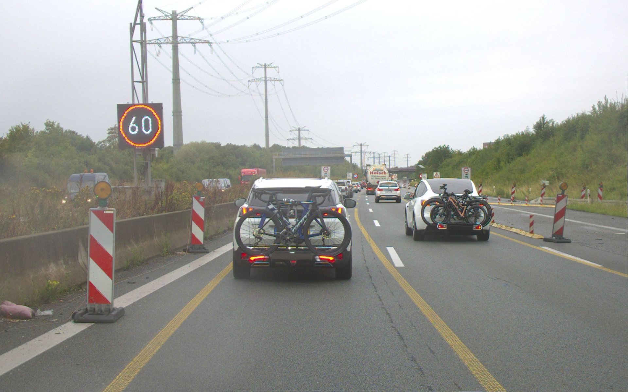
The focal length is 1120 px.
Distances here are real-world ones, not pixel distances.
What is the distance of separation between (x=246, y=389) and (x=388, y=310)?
5335mm

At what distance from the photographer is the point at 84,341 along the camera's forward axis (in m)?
10.5

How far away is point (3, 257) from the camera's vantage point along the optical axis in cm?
1230

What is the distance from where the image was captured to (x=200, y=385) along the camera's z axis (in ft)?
27.3

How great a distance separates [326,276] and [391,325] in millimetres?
3652

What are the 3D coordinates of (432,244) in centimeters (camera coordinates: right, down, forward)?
(290, 126, 2693)

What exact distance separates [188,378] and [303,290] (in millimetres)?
7035

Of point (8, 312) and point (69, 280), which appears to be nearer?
point (8, 312)

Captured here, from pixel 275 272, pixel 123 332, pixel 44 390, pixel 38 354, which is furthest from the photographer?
pixel 275 272

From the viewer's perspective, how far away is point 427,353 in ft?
32.4

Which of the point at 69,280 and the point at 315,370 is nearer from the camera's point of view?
the point at 315,370

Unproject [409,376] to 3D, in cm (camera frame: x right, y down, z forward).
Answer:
(76, 144, 878)

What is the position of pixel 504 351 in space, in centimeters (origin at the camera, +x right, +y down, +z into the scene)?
(174, 143, 1013)

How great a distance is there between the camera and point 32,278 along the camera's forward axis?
1344 cm

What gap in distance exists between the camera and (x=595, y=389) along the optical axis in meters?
8.32

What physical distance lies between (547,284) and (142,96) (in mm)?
14097

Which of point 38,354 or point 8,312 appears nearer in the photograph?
point 38,354

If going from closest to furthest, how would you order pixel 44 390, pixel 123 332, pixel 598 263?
1. pixel 44 390
2. pixel 123 332
3. pixel 598 263

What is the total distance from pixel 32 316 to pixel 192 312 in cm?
188

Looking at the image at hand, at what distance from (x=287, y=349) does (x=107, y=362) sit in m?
1.70

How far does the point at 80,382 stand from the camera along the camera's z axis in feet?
27.5

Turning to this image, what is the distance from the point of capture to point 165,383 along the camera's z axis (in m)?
8.39

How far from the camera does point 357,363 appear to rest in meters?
9.33
